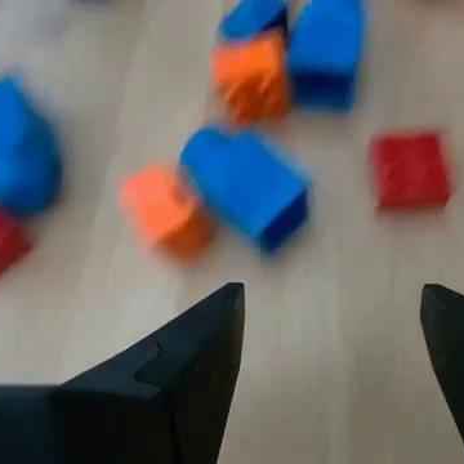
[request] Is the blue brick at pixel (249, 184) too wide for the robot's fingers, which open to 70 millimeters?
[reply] no
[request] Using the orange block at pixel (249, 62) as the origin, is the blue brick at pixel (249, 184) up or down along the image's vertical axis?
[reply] down
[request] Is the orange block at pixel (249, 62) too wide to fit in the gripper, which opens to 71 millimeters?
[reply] no
